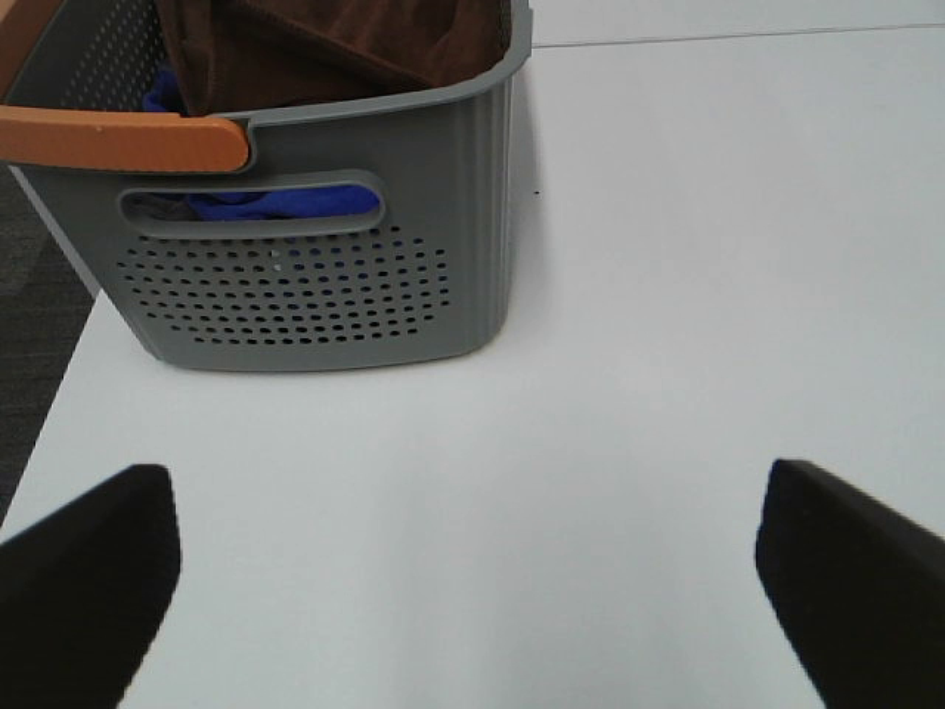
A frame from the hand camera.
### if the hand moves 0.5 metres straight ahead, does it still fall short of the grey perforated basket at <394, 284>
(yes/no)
no

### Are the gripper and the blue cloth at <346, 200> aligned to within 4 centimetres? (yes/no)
no

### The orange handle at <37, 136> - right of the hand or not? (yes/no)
no

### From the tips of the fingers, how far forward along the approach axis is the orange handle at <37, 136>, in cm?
22.1 centimetres

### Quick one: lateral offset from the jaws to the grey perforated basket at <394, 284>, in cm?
left: 3.7 centimetres

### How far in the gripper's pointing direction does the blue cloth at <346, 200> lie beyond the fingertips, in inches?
10.1 inches

